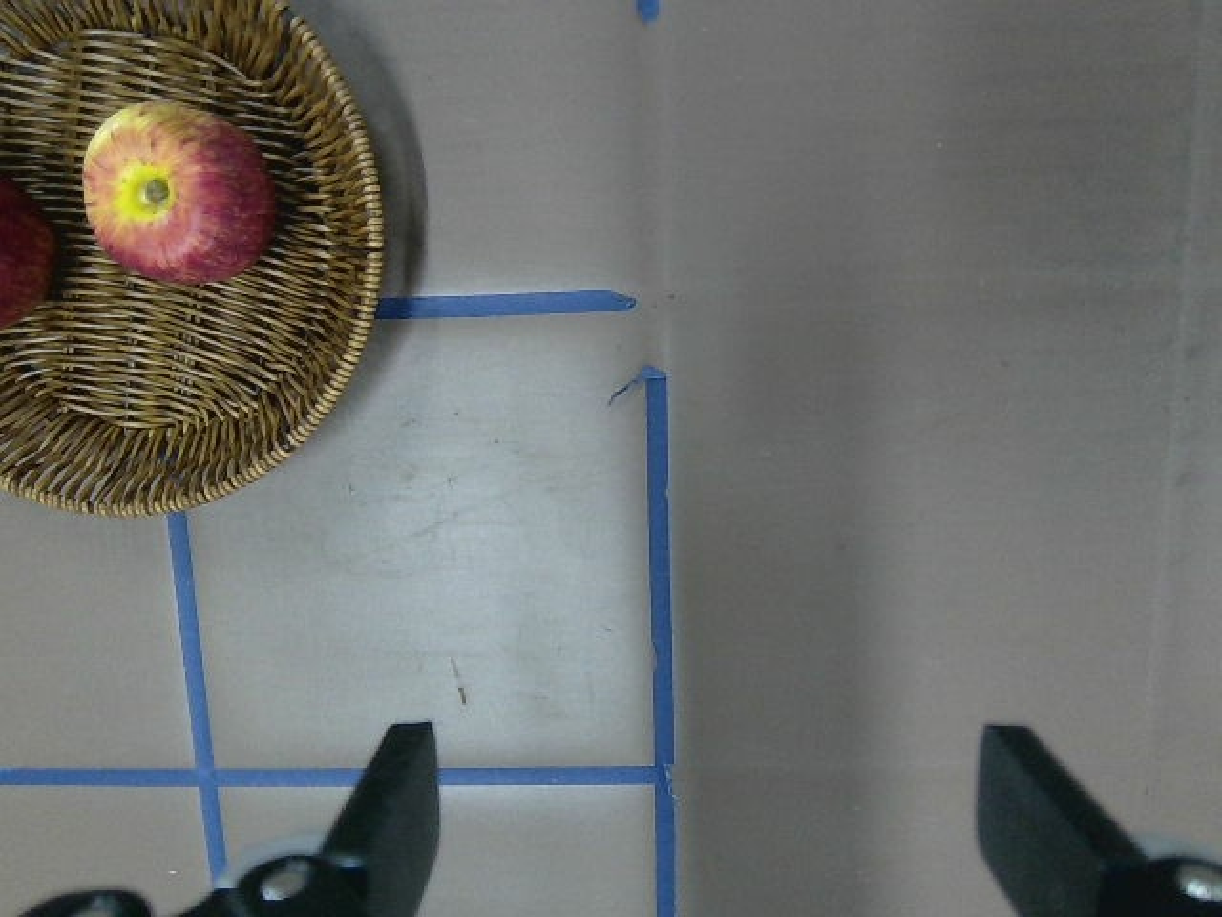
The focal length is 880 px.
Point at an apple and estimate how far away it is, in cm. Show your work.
Position in the image: (180, 191)
Endpoints: (178, 104), (178, 281)
Size in the image = 281 - 104 = 177 px
True size: about 6.7 cm
Depth = focal length * true size / size in the image = 880 * 6.7 / 177 = 33.3 cm
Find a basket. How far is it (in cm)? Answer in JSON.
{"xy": [149, 396], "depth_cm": 40.6}
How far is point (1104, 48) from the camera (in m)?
0.38
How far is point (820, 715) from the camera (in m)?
0.43
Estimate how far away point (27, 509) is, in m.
0.42
